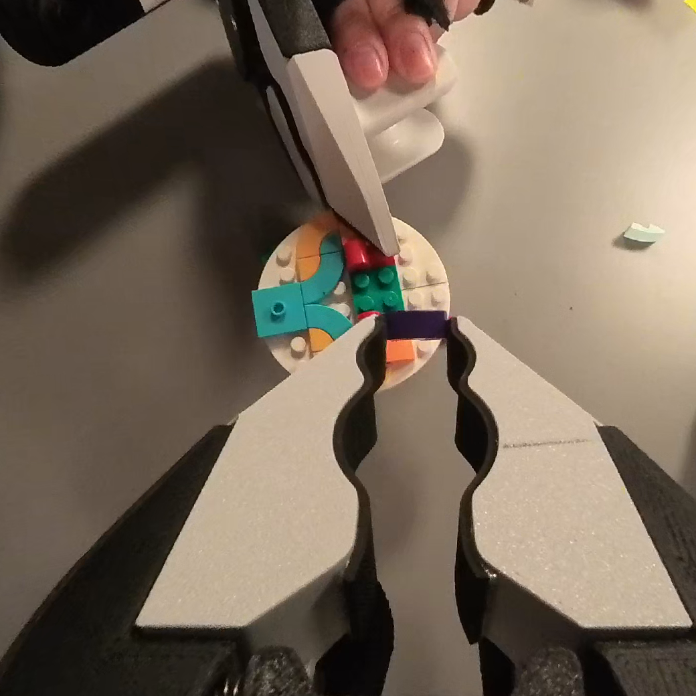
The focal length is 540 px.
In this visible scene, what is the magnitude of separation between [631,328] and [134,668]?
233mm

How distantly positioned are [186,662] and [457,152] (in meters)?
0.254

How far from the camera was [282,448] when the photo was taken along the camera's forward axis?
9.2cm

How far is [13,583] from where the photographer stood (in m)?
0.207

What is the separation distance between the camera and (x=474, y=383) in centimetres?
10.4

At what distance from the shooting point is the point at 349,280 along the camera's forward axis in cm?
18.1

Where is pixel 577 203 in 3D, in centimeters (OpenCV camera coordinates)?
(11.6, -7.0, 25.5)

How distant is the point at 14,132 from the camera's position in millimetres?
273

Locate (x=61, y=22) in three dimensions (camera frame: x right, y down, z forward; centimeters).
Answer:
(-10.2, -12.0, 22.2)

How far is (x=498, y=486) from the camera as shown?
7.9 cm

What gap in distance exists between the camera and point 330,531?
76 mm

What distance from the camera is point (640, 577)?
0.064 meters

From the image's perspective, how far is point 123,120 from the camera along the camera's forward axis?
0.903 ft

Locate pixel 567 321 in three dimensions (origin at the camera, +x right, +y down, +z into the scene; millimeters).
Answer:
(102, -12, 234)

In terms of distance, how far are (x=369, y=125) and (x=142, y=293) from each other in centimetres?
12.4
